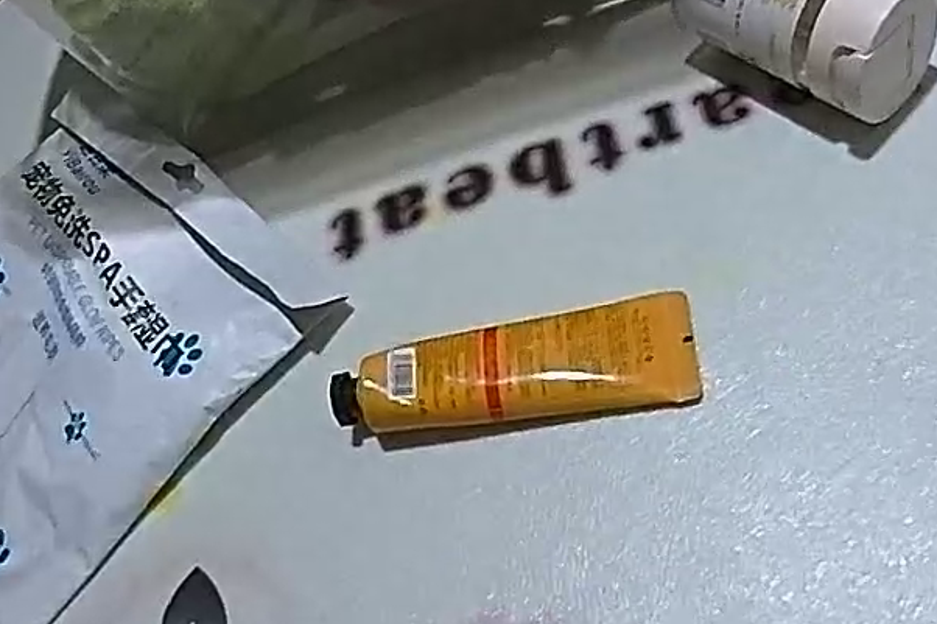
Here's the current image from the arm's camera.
[request] If a bug swapped left and right in a detector, which object would it wrongly call the right one, the white bottle at x=831, y=24 or the orange tube?
[reply] the orange tube
[request] Which half of the picture (right or left) would you mask so that the orange tube stays visible?
[reply] left
[request] If you slide a sheet of paper up over the printed photo from its bottom edge, which of the white bottle at x=831, y=24 or the orange tube gets hidden first?
[reply] the orange tube
